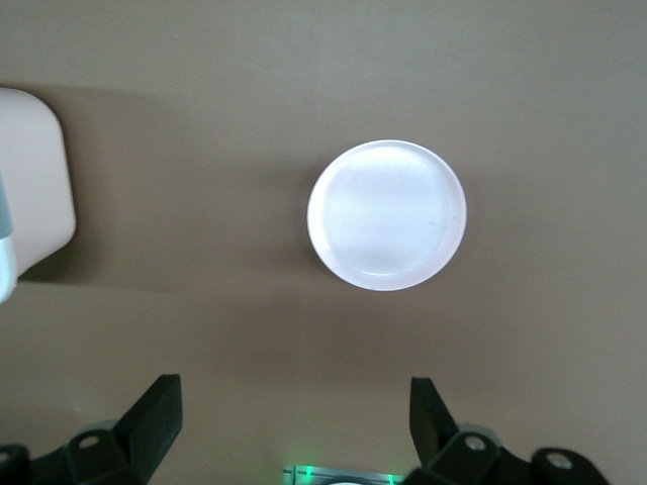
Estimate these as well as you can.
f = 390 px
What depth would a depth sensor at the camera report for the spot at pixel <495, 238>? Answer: The spot at pixel <495, 238> appears at a camera distance of 48.1 cm.
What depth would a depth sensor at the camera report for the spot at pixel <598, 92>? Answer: The spot at pixel <598, 92> appears at a camera distance of 41.9 cm.
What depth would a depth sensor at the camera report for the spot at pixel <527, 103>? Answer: The spot at pixel <527, 103> appears at a camera distance of 42.8 cm.
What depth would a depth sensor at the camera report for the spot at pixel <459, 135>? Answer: The spot at pixel <459, 135> appears at a camera distance of 44.5 cm.
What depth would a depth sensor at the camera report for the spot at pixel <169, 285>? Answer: The spot at pixel <169, 285> appears at a camera distance of 53.7 cm.
